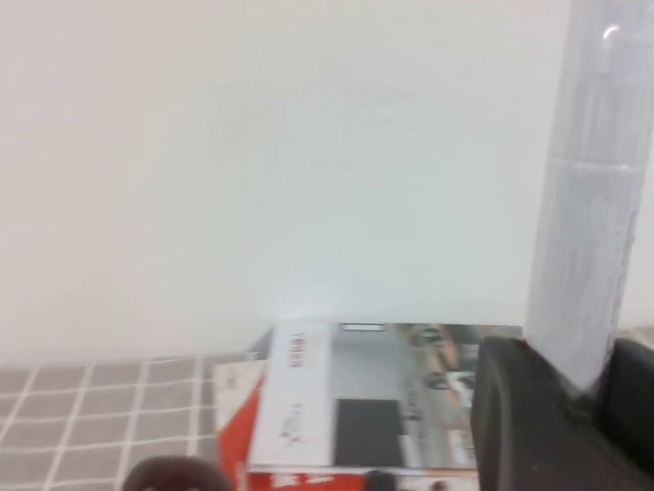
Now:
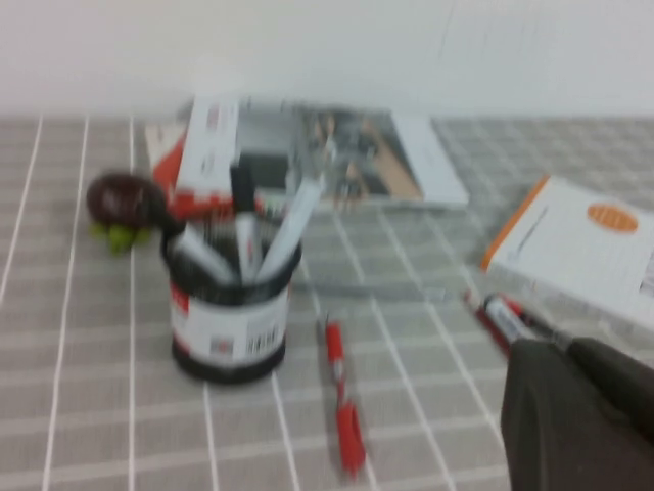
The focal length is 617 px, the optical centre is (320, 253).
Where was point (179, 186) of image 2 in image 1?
[253, 463]
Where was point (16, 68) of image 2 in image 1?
[65, 309]
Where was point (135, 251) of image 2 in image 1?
out of view
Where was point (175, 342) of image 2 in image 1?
out of view
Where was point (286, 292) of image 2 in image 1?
out of view
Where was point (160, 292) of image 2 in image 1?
out of view
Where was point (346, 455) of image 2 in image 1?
out of view
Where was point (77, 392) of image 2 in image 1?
out of view
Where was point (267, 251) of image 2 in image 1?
out of view
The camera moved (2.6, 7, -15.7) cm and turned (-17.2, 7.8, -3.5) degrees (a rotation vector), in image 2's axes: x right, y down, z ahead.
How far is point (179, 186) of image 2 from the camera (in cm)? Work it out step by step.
Same point in image 1: (253, 463)
Lens distortion: small
Without the rotation = (253, 463) rotated by (17.2, -7.8, 3.5) degrees = (165, 266)
Shift in y = 266 - 186 = 80 px
Pixels from centre = 266 - 253 = 13 px
Depth = (focal length * move down - pixels from centre * move ahead) / shift = (617 * 7 - 13 * (-15.7)) / 80 = (4319 - (-204.1)) / 80 = 4523.1 / 80 = 56.5 cm
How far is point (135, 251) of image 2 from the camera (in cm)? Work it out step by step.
Same point in image 1: out of view, so can't triangulate
Estimated depth: about 52.8 cm
